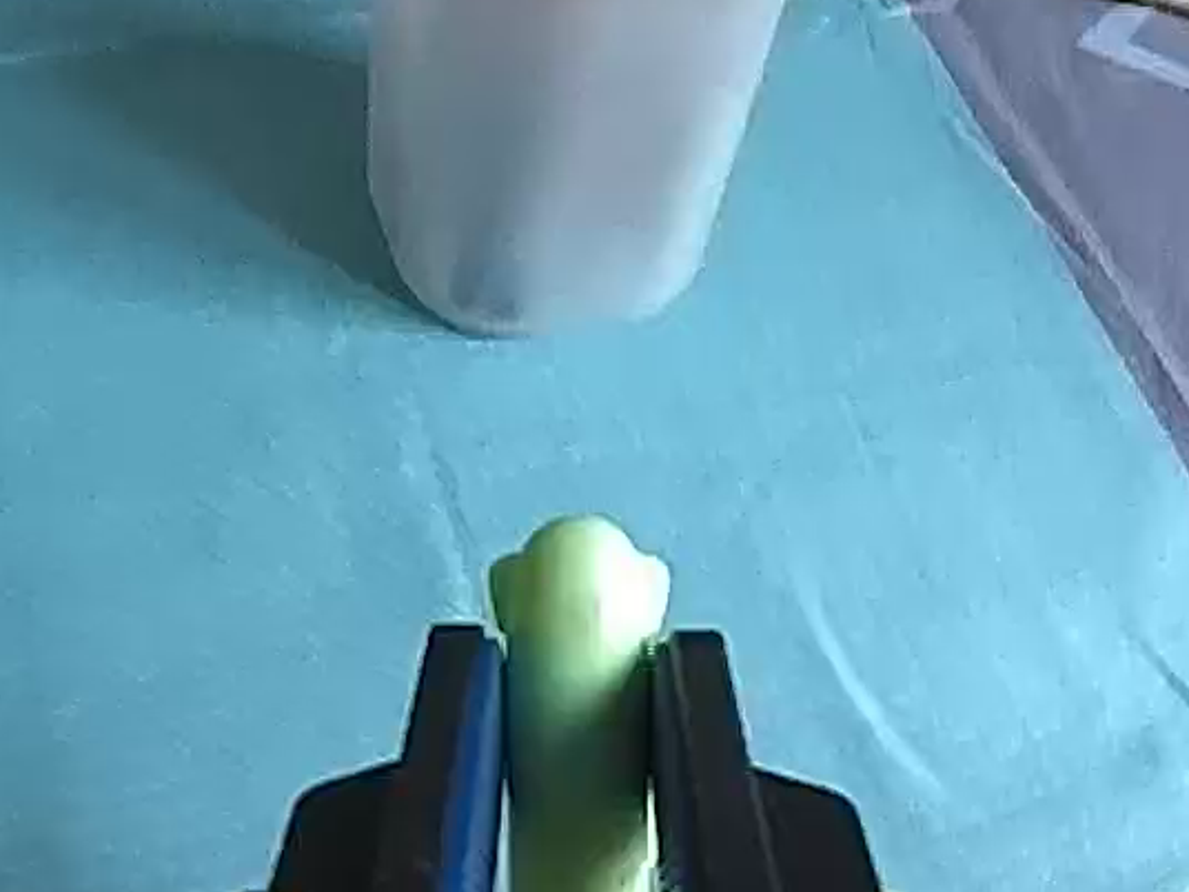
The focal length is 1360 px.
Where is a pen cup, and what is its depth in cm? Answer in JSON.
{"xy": [555, 85], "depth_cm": 21.2}
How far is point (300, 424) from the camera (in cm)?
24.1
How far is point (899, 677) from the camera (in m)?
0.22
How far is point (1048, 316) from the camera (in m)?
0.28
